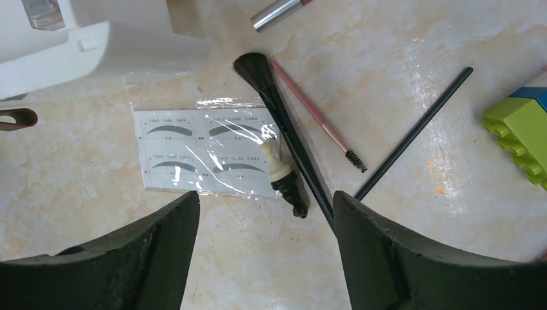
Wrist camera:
the black brush @ (251, 64) left or right of hand: Left
jaw tips to the black brush @ (251, 64) forward along the tool axis: 12.0 cm
